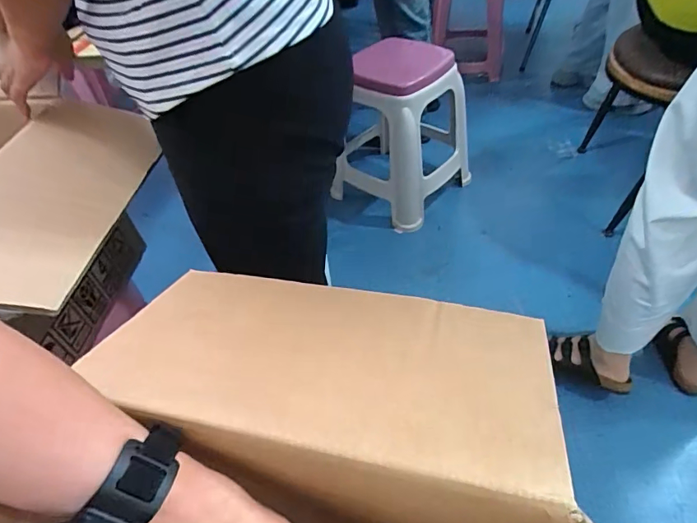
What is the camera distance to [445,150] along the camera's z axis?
172.1cm

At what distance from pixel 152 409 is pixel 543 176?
63.18 inches

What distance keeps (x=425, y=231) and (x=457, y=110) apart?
0.386 meters

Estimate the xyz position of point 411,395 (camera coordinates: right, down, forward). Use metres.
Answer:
(0.042, 0.090, 0.304)

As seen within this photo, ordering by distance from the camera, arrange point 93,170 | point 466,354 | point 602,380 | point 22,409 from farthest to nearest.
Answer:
point 602,380 > point 93,170 > point 466,354 > point 22,409

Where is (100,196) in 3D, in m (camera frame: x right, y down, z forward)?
(-0.295, -0.078, 0.555)

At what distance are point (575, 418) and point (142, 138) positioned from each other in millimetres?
1026

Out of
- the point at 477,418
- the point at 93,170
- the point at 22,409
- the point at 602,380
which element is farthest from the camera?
the point at 602,380

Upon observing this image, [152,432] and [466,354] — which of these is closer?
[152,432]

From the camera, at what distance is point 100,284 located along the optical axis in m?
0.763

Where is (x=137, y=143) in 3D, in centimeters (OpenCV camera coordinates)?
(-27.8, -15.5, 61.3)

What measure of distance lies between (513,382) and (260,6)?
0.361 m

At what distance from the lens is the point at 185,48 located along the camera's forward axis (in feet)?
1.365

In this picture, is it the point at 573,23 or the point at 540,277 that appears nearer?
the point at 540,277

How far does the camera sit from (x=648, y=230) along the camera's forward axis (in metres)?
0.804

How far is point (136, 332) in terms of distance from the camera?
15.21 inches

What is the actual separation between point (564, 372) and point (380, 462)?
2.990 feet

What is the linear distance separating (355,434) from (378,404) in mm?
26

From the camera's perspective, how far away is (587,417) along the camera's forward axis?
3.366 ft

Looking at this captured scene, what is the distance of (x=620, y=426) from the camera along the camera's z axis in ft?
3.312

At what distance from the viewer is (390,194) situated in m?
1.520

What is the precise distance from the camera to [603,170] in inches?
61.08

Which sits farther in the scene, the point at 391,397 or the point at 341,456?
the point at 391,397
